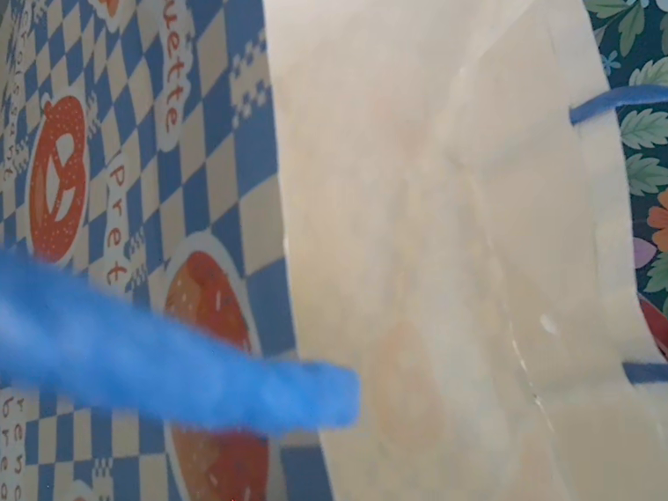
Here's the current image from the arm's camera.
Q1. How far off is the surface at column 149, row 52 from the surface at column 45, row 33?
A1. 8.8 cm

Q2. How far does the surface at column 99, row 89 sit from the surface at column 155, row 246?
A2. 5.2 cm

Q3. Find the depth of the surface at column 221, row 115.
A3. 9.3 cm

